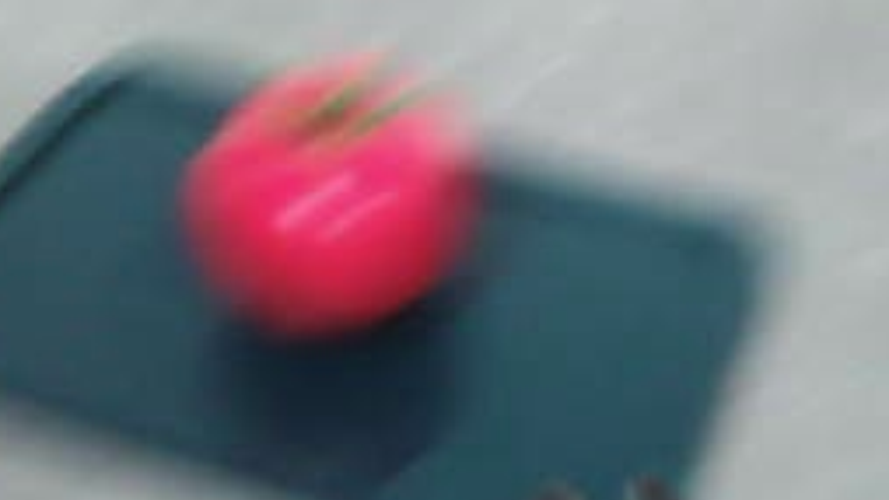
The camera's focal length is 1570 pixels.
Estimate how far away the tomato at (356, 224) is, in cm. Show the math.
Real size ≈ 8.1 cm
Edge pixels: (237, 105), (425, 293)
Apparent size = √((425 - 237)² + (293 - 105)²) = 266 px
Distance from the camera = focal length × real size / apparent size = 1570 × 8.1 / 266 = 47.8 cm
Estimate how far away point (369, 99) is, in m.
0.477
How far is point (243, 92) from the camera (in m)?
0.580
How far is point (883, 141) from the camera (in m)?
0.586
